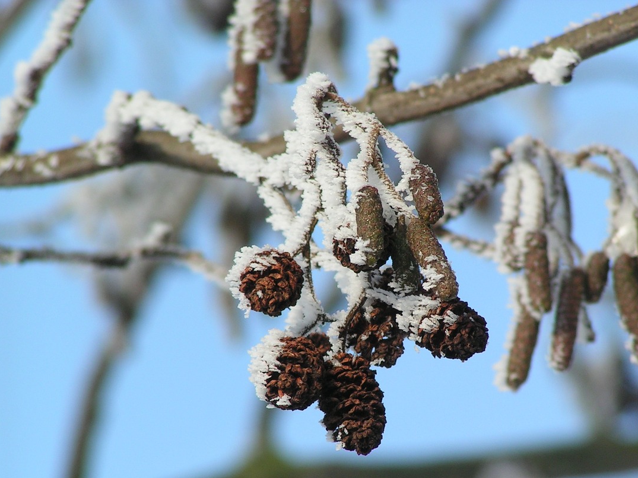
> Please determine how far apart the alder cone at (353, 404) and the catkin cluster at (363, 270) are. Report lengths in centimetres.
2.5 centimetres
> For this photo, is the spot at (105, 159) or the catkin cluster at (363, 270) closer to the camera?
The catkin cluster at (363, 270)
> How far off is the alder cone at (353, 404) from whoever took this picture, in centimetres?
23.2 centimetres
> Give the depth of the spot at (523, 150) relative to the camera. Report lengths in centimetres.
30.9 centimetres
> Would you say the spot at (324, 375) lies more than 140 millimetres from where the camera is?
Yes
